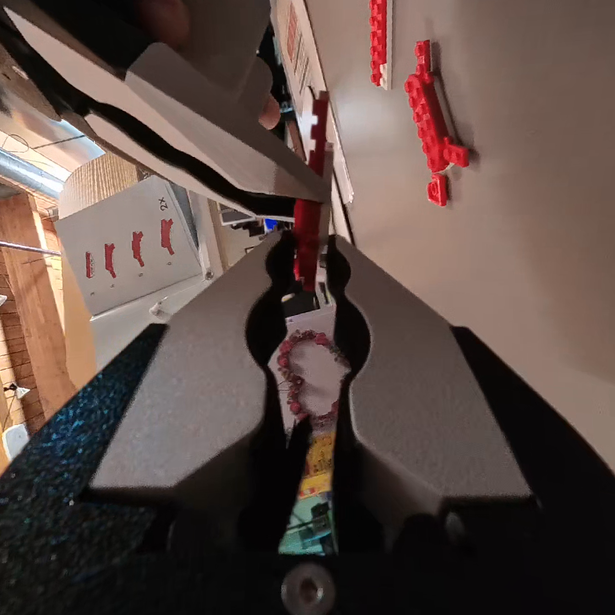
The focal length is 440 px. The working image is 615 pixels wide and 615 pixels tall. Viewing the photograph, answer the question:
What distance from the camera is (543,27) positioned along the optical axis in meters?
0.132

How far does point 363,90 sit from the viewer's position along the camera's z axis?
0.317 metres

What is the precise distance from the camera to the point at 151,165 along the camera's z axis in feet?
0.584

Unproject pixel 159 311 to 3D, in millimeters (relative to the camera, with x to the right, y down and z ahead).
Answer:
(-178, 4, 529)

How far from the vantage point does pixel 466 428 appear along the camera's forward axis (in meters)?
0.075

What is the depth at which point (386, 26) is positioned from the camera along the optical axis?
9.33 inches

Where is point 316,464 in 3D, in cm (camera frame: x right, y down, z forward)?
(1.0, 19.0, 54.9)

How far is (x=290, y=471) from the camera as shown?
156 mm

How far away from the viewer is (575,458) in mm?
70

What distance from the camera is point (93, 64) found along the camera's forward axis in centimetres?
11.7

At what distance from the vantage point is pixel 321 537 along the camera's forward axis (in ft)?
15.658

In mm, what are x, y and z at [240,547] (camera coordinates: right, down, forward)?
(-17, 60, 115)
